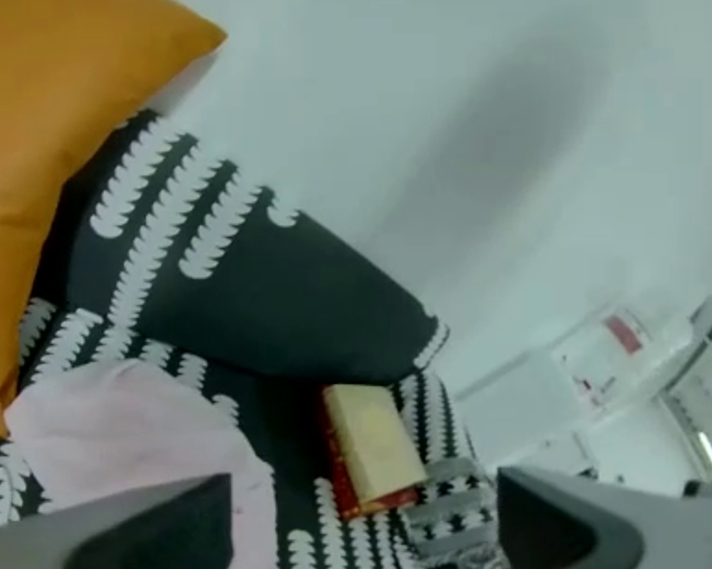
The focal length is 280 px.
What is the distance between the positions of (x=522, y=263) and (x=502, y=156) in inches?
12.64

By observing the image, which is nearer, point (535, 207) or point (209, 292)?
point (209, 292)

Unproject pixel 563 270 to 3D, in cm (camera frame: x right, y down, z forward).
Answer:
(66.5, -6.9, 79.7)

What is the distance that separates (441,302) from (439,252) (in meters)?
0.156

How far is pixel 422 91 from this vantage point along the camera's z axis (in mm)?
474

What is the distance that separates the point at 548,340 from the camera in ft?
3.266

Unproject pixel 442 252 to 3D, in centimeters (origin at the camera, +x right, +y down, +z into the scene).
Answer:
(21.5, -8.4, 68.9)

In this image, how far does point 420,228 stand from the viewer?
2.124ft

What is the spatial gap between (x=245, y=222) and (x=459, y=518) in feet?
2.224

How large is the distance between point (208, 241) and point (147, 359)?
0.243m

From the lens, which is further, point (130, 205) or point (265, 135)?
point (265, 135)

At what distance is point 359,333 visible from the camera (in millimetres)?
611

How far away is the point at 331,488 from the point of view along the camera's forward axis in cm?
41.6

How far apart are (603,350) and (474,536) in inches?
38.69

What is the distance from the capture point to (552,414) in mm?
797

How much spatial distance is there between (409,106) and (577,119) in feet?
1.434

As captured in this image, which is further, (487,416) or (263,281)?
(487,416)

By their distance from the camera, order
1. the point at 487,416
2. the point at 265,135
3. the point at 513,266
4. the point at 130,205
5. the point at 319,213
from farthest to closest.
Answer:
1. the point at 487,416
2. the point at 513,266
3. the point at 319,213
4. the point at 265,135
5. the point at 130,205

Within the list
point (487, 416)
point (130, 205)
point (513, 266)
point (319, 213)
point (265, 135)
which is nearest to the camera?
point (130, 205)

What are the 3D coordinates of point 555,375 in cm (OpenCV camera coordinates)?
(72.7, 30.3, 84.7)

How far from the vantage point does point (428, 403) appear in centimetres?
58.6

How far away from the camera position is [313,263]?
1.750 feet

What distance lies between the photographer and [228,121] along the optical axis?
0.432m
